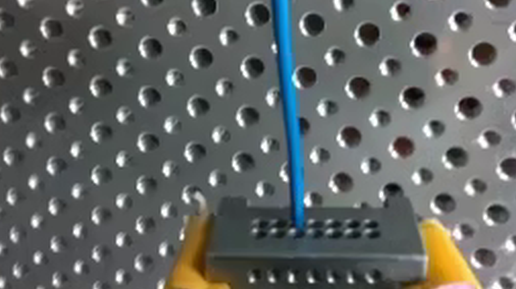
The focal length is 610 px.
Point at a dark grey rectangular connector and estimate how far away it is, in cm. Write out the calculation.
Pixel: (343, 261)
Endpoints: (209, 249), (423, 249)
Apparent size = 423 - 209 = 214 px
Physical size ≈ 4.1 cm
Distance from the camera = focal length × physical size / apparent size = 610 × 4.1 / 214 = 11.7 cm
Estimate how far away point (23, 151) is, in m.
0.263
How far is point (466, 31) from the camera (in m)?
0.210
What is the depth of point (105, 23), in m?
0.232
